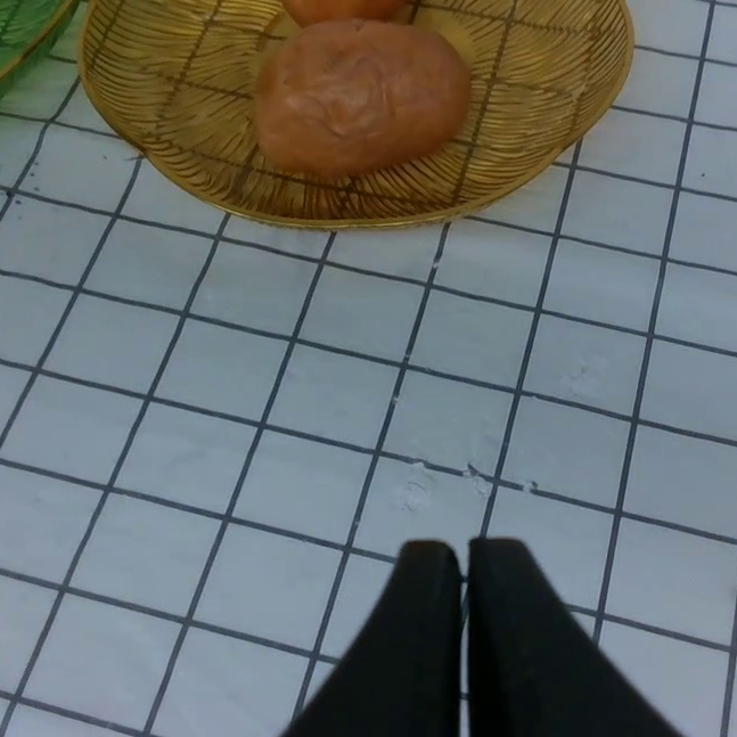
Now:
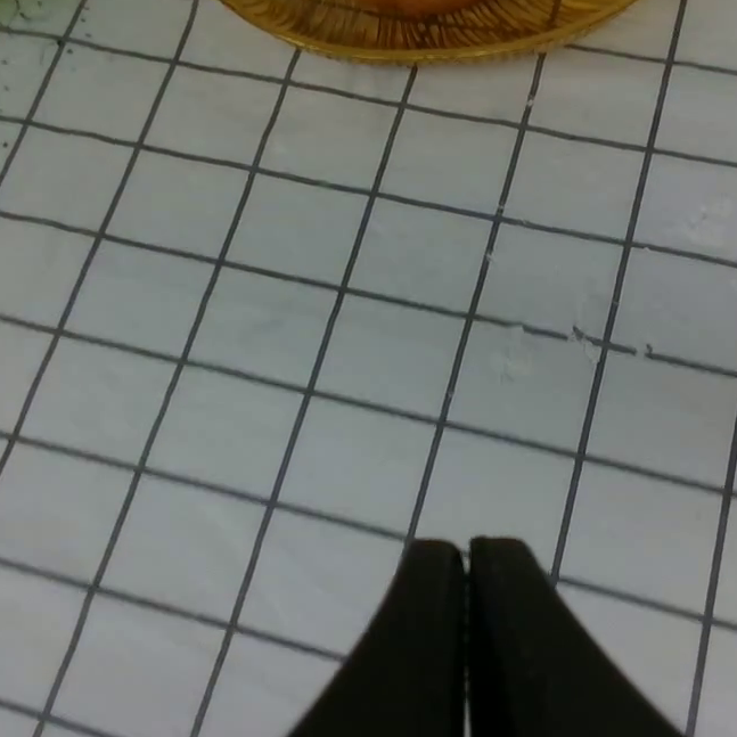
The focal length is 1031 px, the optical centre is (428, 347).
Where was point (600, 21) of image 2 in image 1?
[499, 198]
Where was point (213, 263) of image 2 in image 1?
[142, 399]
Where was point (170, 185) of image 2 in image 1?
[106, 326]
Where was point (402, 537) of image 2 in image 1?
[308, 652]
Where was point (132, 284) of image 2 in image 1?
[66, 415]
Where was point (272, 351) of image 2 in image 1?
[194, 480]
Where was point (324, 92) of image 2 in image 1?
[252, 248]
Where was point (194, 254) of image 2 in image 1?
[124, 390]
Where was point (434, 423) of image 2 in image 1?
[341, 548]
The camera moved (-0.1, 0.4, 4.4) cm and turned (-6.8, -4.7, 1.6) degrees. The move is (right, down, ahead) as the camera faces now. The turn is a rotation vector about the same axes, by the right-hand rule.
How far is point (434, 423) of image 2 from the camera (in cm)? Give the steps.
Same point in image 1: (341, 548)
Lens distortion: small
With the camera's turn undone = (341, 548) rotated by (6.8, 4.7, -1.6) degrees = (430, 424)
Shift in x = 430 - 434 = -4 px, too small to triangulate
Depth: about 35.1 cm
